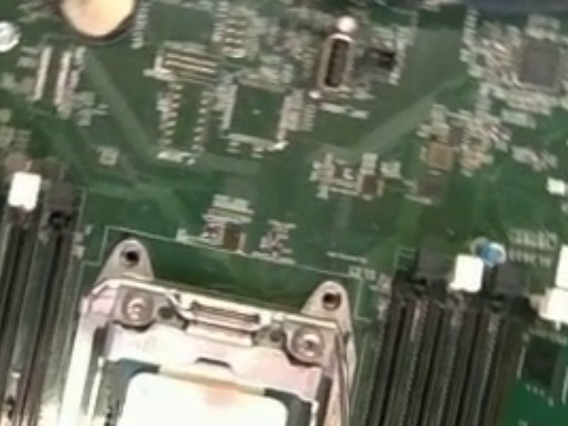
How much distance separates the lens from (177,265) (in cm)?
22.9

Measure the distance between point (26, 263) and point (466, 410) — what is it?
0.409 feet

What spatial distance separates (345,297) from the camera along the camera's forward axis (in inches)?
9.21

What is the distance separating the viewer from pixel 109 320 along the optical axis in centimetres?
22.2

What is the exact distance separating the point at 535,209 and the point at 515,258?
0.014 meters

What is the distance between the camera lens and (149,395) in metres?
0.220

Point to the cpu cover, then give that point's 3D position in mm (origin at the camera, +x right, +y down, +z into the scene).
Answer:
(213, 318), at (-19, 28, 225)

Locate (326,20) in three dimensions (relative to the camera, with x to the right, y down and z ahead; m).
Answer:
(0.011, -0.053, 0.234)

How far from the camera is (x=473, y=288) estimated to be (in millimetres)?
224

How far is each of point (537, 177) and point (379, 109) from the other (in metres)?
0.047

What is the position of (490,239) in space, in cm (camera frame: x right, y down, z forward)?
(5.6, 0.7, 24.1)

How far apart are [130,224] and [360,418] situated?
8.1 centimetres

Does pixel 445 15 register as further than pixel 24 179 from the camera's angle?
Yes

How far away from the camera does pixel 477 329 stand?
23.6 centimetres

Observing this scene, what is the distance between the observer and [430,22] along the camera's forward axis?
0.238m

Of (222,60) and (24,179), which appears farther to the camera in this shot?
(222,60)

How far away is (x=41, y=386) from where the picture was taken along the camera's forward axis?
22.3 cm
